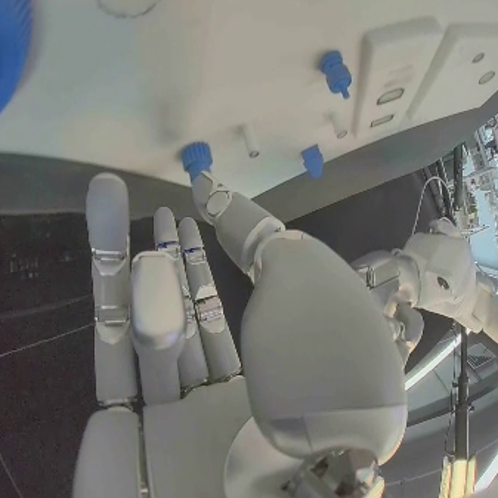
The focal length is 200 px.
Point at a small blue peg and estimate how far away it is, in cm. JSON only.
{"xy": [197, 152], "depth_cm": 12.7}
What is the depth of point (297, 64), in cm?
8.6
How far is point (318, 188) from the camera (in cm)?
36.0
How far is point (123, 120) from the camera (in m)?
0.084
